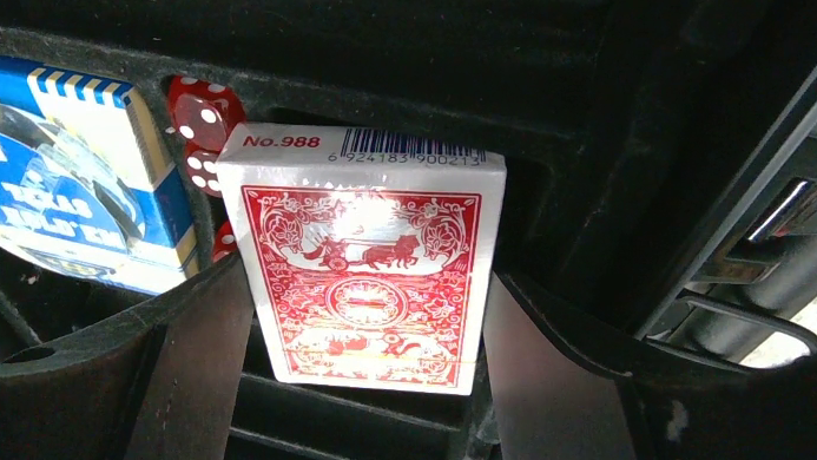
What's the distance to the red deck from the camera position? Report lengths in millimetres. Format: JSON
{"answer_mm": 118}

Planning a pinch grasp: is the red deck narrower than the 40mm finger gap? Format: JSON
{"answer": false}

